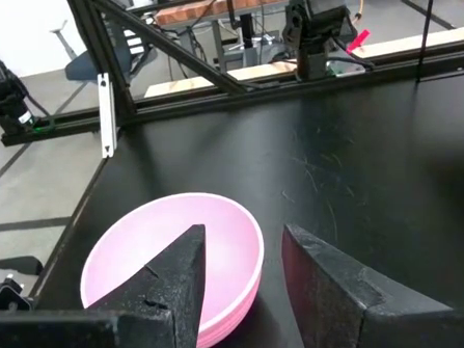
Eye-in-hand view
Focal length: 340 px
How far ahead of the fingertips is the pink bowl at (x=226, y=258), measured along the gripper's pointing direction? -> 179 mm
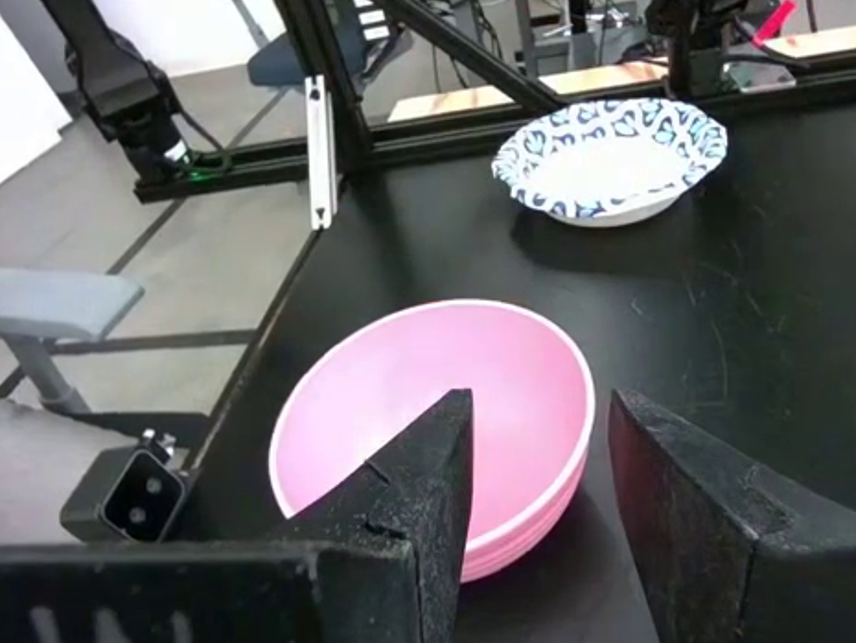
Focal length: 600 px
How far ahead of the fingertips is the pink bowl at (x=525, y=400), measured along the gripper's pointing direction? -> 189 mm
